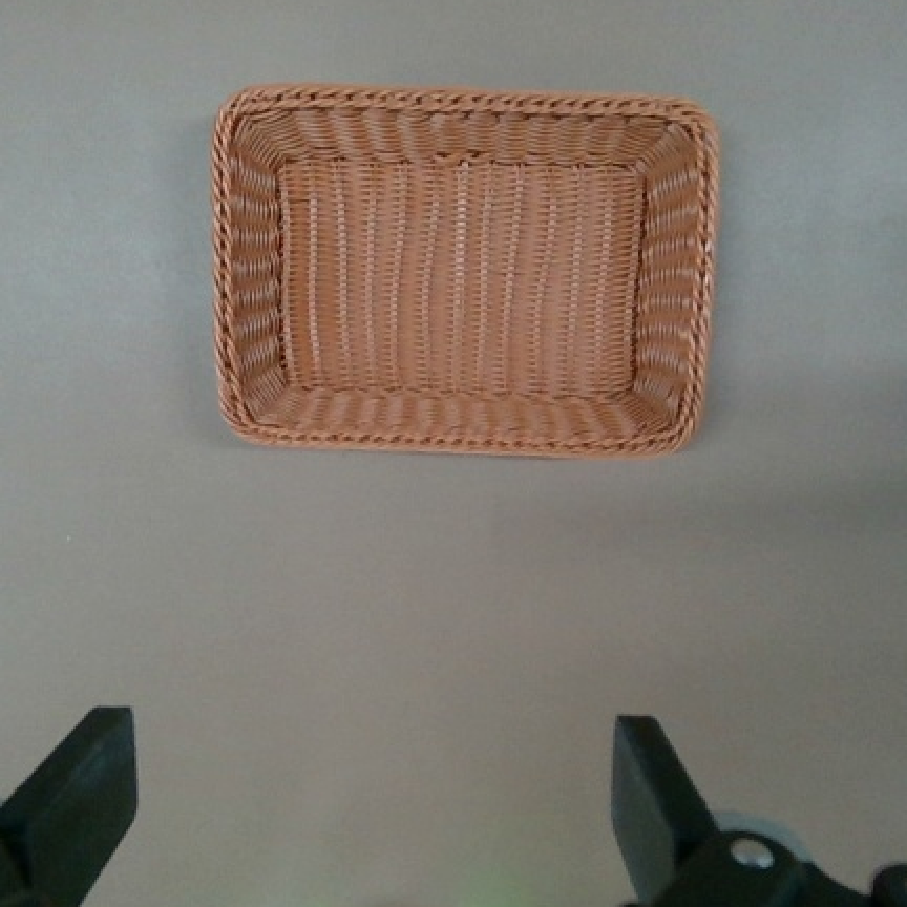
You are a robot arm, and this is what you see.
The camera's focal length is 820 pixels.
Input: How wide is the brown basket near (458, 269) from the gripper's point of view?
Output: 34.1cm or so.
